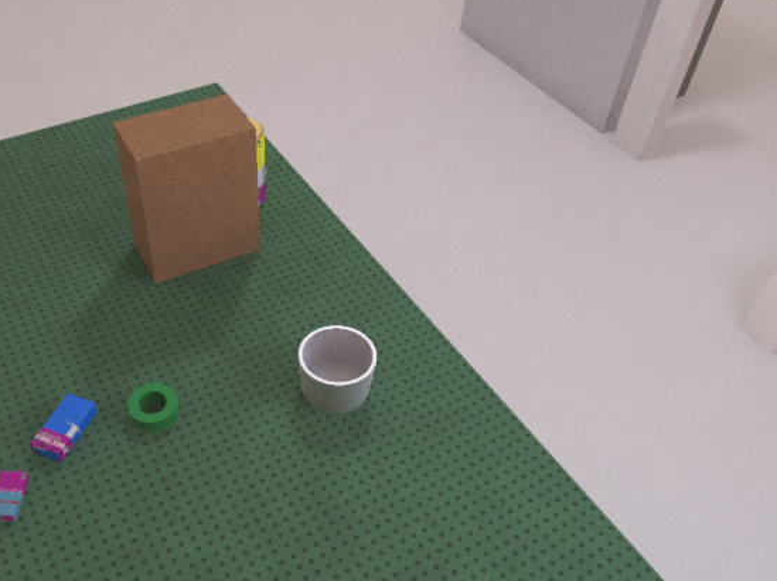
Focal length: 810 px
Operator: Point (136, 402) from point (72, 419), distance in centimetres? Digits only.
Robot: 7.1
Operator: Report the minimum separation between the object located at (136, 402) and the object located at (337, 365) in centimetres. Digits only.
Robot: 14.3
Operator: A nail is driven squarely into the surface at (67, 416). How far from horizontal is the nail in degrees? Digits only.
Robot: 90
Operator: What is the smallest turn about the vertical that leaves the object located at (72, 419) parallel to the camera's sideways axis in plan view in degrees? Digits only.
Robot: 73
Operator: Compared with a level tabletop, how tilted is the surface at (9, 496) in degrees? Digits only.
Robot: 1
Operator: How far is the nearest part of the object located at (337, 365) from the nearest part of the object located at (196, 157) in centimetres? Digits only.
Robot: 21.2
